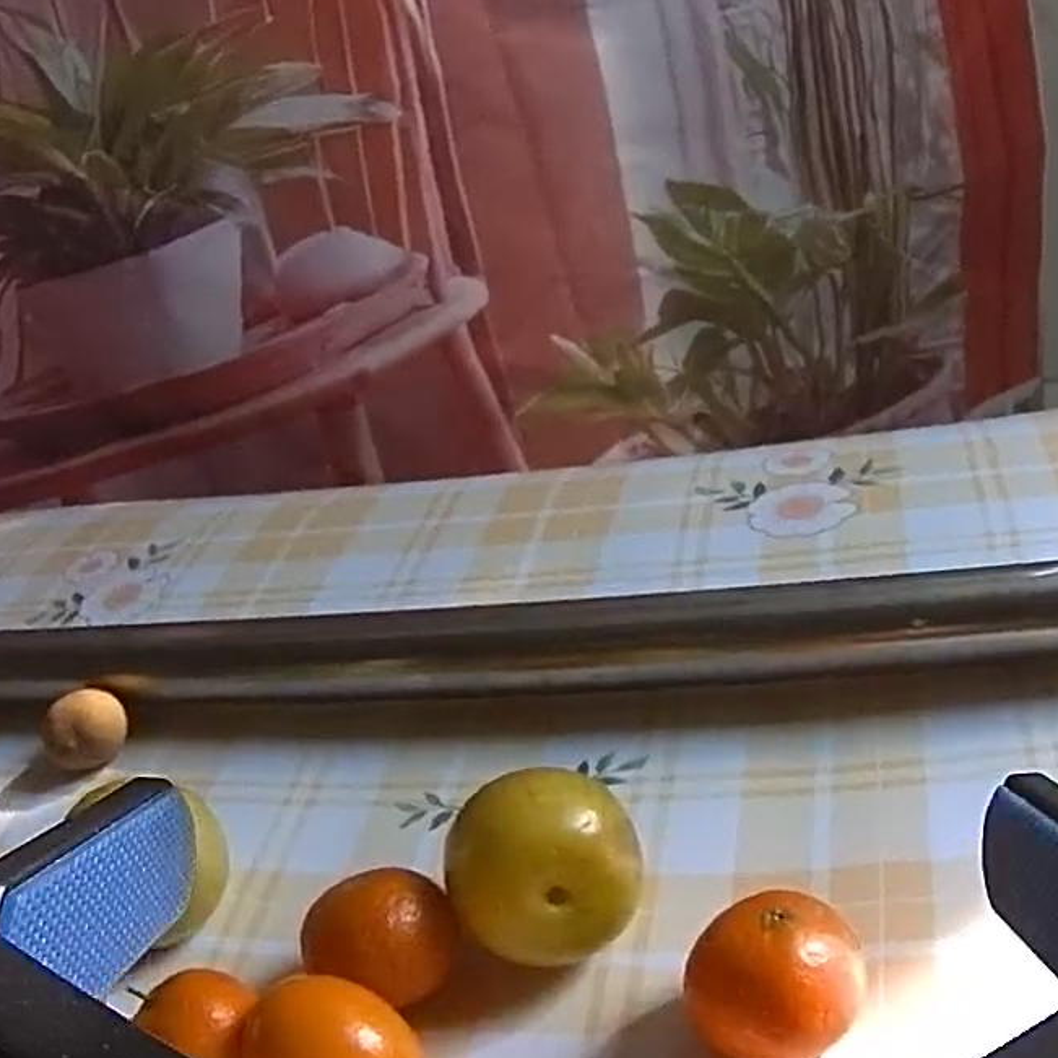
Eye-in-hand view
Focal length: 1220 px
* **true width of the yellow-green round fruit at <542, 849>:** 0.045 metres
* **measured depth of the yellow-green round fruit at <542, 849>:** 0.258 metres
